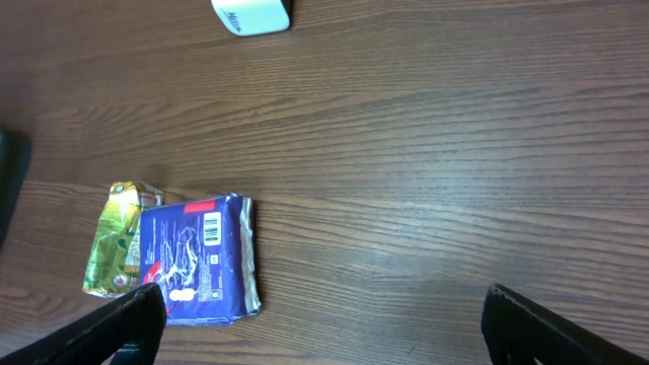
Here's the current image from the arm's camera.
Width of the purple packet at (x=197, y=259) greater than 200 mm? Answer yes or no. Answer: No.
